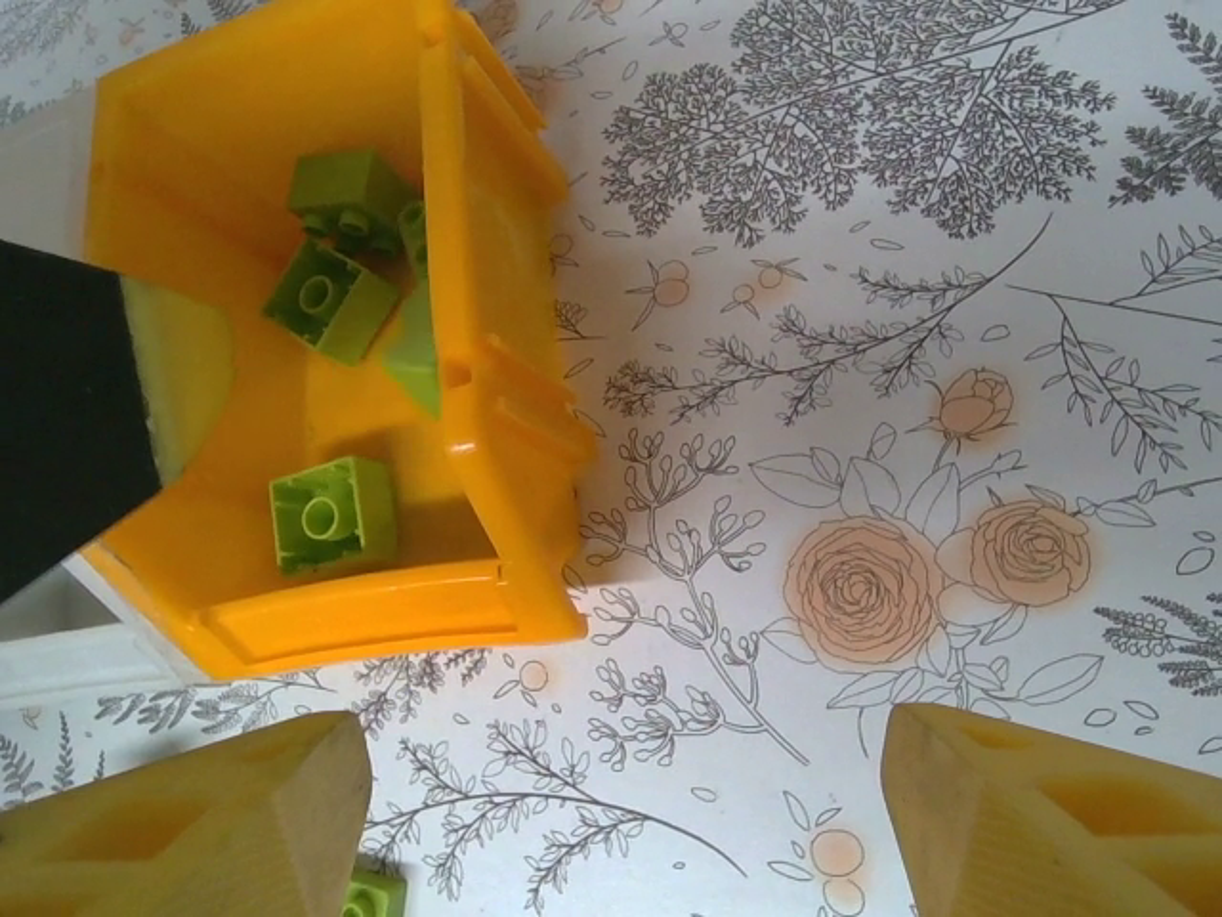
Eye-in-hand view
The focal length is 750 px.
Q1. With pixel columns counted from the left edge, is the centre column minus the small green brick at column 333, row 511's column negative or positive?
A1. positive

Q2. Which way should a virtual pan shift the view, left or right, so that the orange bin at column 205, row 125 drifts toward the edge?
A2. right

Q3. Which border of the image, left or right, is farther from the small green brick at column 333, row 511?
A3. right

